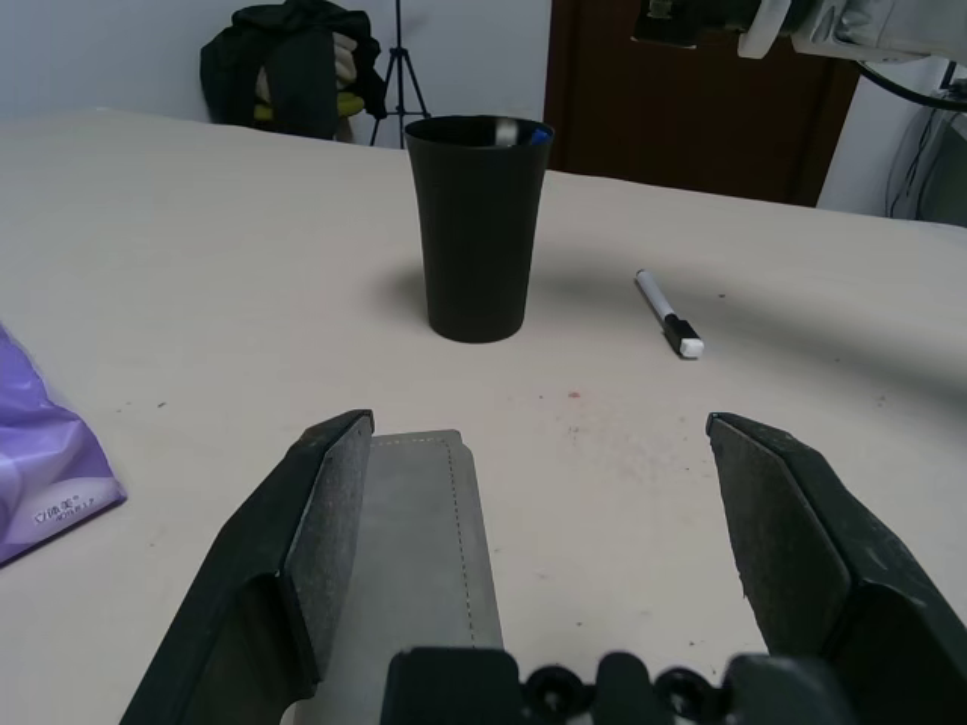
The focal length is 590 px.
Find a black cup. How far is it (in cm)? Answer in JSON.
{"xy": [478, 188], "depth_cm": 29.3}
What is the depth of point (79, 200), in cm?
55.7
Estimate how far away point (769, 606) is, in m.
0.09
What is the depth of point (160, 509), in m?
0.24
